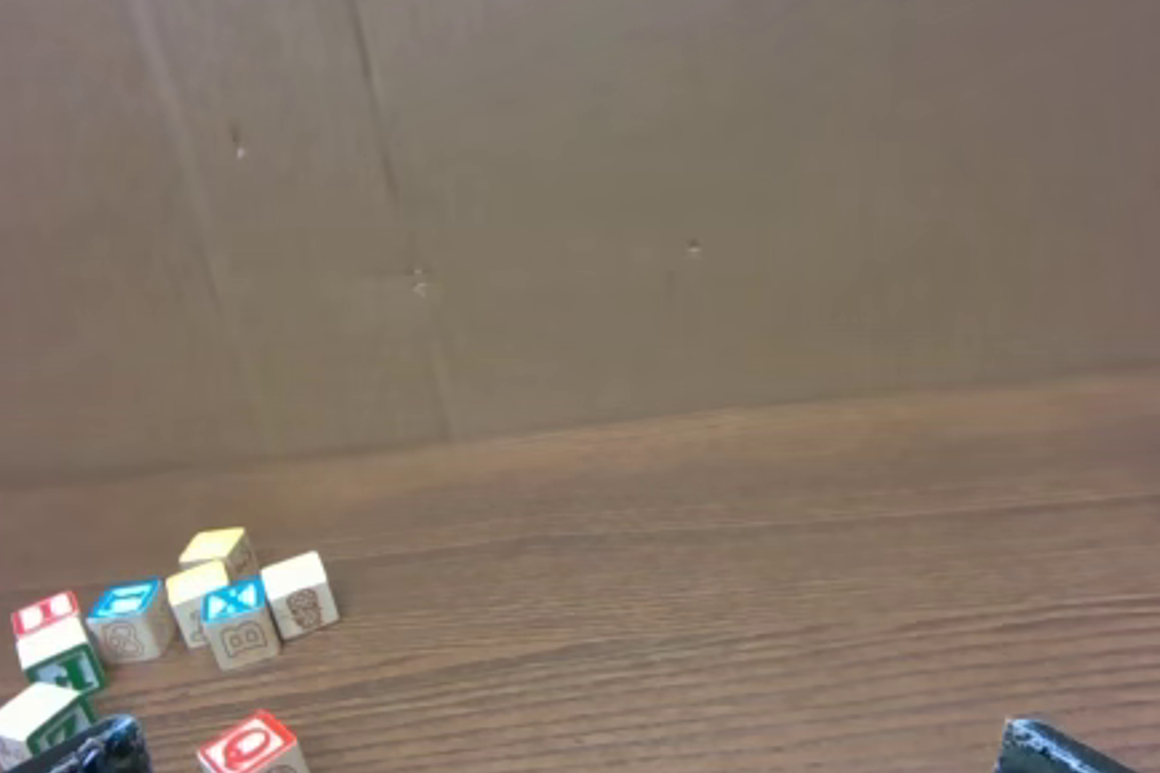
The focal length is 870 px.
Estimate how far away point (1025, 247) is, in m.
0.566
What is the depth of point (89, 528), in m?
0.614
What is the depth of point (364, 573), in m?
0.502
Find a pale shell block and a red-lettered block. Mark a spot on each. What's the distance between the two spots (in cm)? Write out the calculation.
Pale shell block: pixel (298, 587), depth ≈ 44.5 cm
Red-lettered block: pixel (249, 760), depth ≈ 33.3 cm
Gap in the image plane ≈ 5.2 cm
Depth gap = 44.5 - 33.3 = 11.2 cm
Distance = √(gap in the image plane² + depth gap²) = √(5.2² + 11.2²) = 12.3 cm
